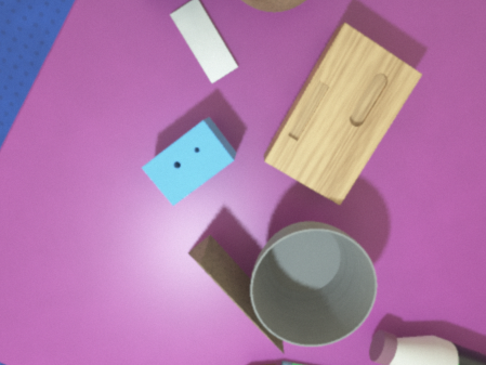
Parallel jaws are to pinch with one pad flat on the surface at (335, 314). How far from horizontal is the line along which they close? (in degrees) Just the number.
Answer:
11
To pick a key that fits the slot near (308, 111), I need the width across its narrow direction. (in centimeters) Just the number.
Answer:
0.9
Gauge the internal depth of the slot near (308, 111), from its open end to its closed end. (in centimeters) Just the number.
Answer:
0.4
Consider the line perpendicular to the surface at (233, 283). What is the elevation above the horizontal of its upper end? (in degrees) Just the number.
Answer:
0
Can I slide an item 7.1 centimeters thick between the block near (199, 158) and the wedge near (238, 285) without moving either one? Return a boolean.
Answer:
false
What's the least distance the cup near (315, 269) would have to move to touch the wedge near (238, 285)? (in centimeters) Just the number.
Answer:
0.4
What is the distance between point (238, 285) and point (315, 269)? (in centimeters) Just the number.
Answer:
7.8
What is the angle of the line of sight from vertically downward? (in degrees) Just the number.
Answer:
11
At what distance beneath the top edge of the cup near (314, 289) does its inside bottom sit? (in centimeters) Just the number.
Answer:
7.1
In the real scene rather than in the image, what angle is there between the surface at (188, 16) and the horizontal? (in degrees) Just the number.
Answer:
0
